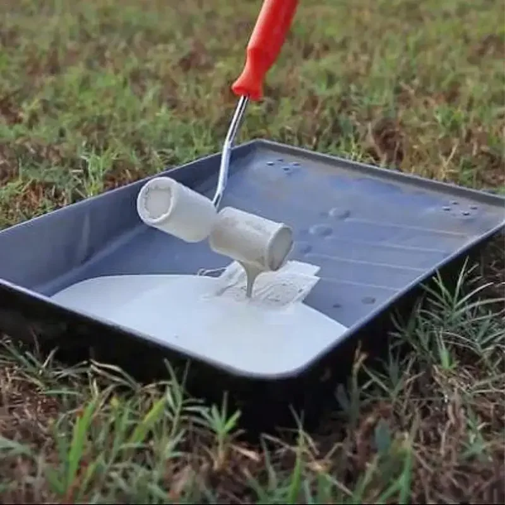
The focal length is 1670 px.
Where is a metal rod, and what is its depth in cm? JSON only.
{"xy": [228, 149], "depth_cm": 142.3}
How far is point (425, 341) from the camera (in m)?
1.210
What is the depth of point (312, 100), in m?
1.784
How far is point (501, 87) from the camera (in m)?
1.836
